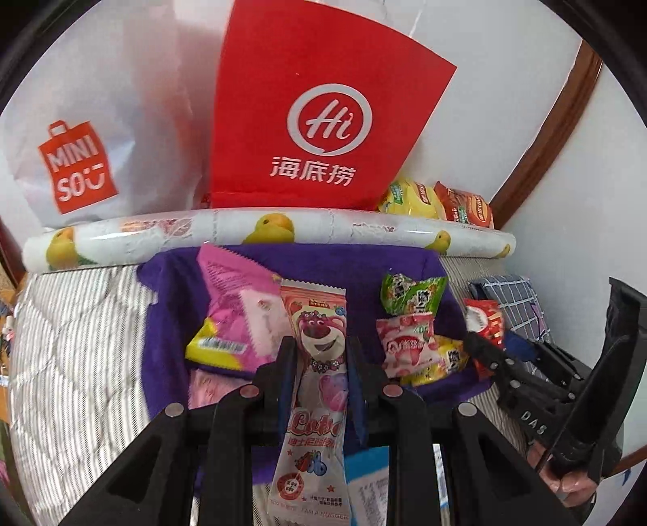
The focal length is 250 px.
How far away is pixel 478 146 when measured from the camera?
0.40 m

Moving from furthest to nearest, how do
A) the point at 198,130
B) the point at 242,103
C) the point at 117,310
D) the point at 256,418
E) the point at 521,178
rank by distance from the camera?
1. the point at 521,178
2. the point at 198,130
3. the point at 117,310
4. the point at 242,103
5. the point at 256,418

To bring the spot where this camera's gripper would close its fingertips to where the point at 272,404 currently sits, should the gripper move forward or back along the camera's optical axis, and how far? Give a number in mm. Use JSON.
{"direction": "back", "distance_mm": 58}

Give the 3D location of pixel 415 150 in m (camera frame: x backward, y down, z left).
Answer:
(-0.390, -0.242, -0.177)

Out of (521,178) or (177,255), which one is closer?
(177,255)

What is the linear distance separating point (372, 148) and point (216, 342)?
248mm

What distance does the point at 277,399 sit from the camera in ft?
0.24

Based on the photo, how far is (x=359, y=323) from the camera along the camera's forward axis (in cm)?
26.8

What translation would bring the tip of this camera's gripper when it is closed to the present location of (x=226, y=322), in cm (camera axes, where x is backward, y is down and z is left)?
(-5.2, -0.3, 7.2)

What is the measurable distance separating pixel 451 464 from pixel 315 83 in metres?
0.26

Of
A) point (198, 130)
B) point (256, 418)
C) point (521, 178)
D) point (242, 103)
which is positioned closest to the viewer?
point (256, 418)

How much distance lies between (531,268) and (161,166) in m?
0.80

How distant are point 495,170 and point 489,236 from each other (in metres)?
0.24

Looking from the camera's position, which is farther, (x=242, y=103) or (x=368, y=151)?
(x=368, y=151)

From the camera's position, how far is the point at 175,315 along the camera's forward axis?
18.4cm

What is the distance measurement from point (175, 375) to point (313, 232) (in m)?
0.19

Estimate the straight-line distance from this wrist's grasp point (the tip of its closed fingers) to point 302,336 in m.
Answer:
0.01

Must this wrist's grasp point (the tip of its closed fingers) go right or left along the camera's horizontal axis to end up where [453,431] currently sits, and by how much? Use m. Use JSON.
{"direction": "right", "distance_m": 0.043}

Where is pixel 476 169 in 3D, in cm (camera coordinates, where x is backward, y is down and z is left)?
(-45.2, -26.0, -36.5)

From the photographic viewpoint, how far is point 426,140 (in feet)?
1.22

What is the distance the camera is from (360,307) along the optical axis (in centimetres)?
28.1

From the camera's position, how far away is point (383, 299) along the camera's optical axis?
0.27 m

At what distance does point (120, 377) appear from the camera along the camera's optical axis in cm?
16.2

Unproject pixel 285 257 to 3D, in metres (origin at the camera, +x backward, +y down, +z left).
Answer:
(-0.259, -0.025, 0.036)

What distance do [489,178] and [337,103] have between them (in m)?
0.52

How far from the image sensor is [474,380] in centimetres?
23.2

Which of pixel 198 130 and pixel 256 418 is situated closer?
pixel 256 418
